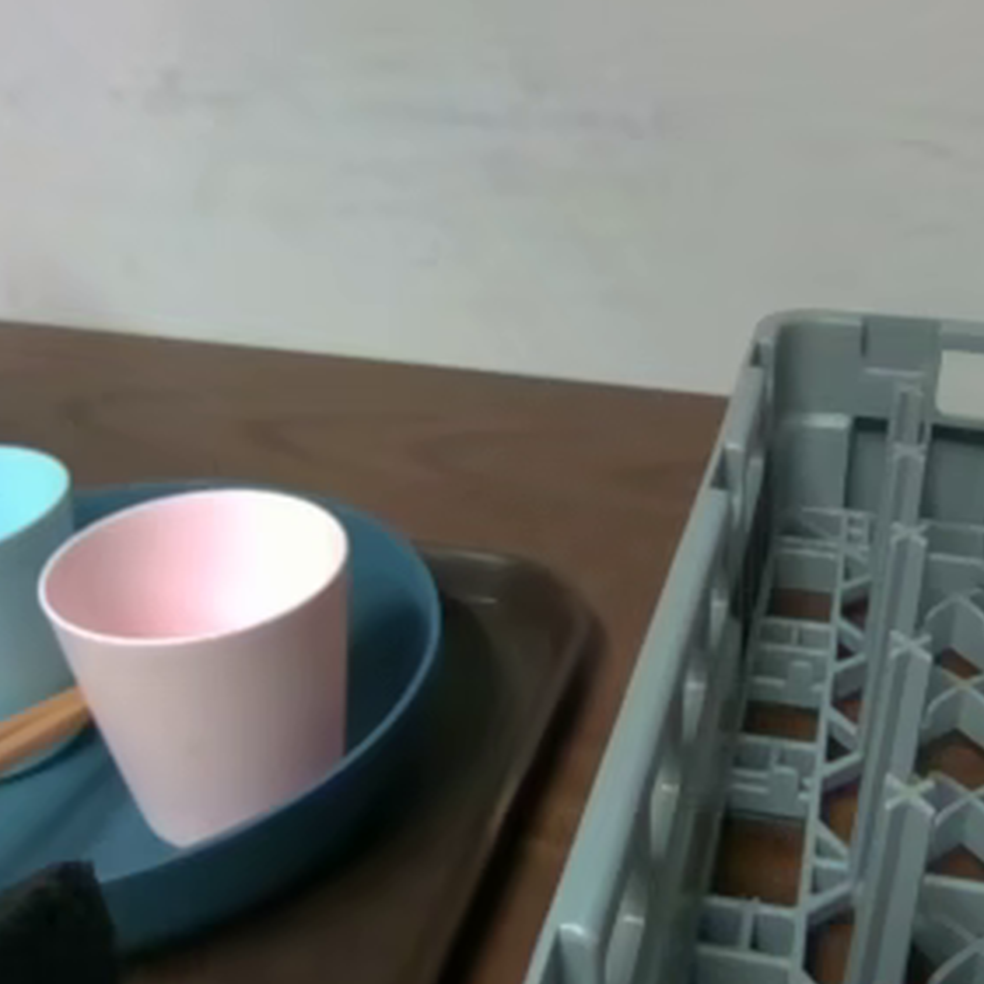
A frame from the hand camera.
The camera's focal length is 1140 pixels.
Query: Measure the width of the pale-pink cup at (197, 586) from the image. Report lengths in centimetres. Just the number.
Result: 6.9
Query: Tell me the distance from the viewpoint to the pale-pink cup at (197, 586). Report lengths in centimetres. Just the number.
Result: 32.4
